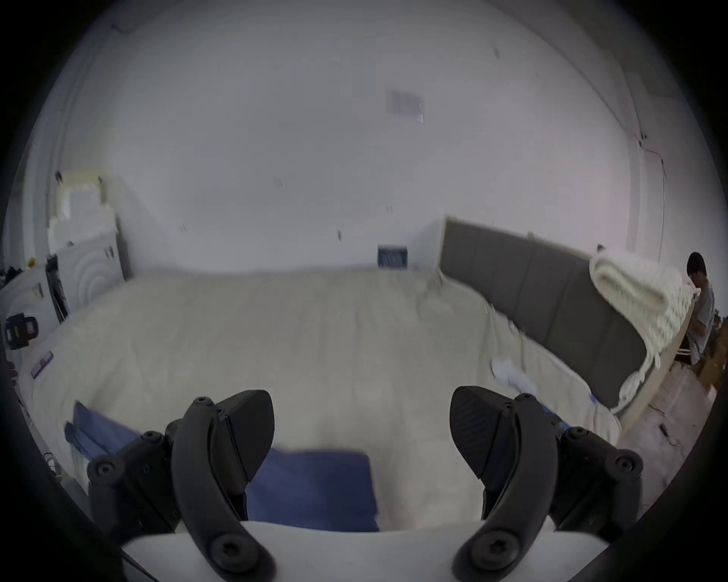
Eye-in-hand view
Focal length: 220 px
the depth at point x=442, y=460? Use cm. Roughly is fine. Its depth is about 27 cm.
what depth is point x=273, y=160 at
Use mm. 937 mm from the camera.
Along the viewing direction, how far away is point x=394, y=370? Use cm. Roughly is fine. I'd say 47 cm.
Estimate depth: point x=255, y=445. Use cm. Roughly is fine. Point x=255, y=445 sits about 7 cm away.
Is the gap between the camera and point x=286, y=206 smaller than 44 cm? No
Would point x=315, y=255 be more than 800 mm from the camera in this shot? Yes
